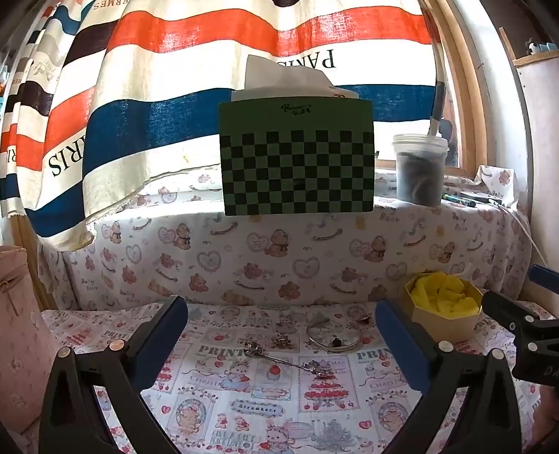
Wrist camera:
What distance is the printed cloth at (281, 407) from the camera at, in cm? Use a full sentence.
The printed cloth at (281, 407) is at a depth of 14.4 centimetres.
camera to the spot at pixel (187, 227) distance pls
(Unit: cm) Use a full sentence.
The estimated depth of the spot at pixel (187, 227) from the camera is 28.2 centimetres.
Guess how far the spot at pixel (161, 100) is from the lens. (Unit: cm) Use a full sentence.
From the lens, the spot at pixel (161, 100) is about 22.6 centimetres away.
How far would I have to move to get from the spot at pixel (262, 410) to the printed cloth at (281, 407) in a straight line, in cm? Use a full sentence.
As the crow flies, the spot at pixel (262, 410) to the printed cloth at (281, 407) is 1.6 centimetres.
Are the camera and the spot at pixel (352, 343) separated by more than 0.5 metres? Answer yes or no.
no
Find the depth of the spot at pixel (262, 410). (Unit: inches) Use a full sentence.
The spot at pixel (262, 410) is at a depth of 5.5 inches.
